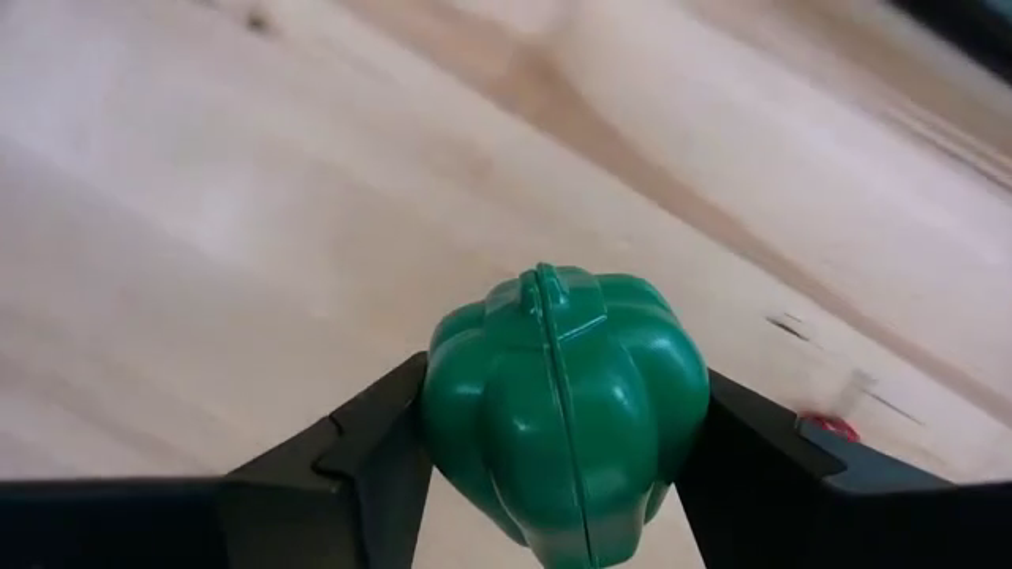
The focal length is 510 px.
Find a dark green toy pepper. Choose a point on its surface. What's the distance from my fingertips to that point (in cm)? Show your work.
Where the fingertips would meet: at (556, 378), depth ≈ 11.0 cm
Dark green toy pepper: at (566, 389), depth ≈ 7.4 cm
Forward = object depth − fingertip depth = 7.4 − 11.0 = -3.6 cm
Right of the fingertips ≈ -0.2 cm
Down from the fingertips ≈ -0.4 cm
Distance = √(forward² + right² + down²) = √((-3.6)² + (-0.2)² + (-0.4)²) = 3.6 cm
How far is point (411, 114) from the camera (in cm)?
16.4
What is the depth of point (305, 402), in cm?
17.0
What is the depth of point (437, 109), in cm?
16.5
